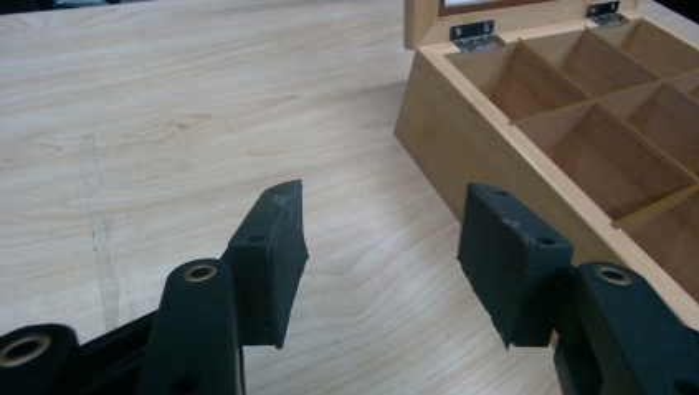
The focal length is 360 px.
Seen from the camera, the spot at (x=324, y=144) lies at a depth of 0.270 meters.
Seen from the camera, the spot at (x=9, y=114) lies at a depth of 0.258 meters.
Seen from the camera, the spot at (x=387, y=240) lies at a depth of 0.225 meters.
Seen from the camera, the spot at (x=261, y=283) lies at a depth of 0.077 meters.
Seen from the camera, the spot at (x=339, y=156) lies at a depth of 0.264 meters.
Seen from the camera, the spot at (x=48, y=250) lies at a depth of 0.200 meters.
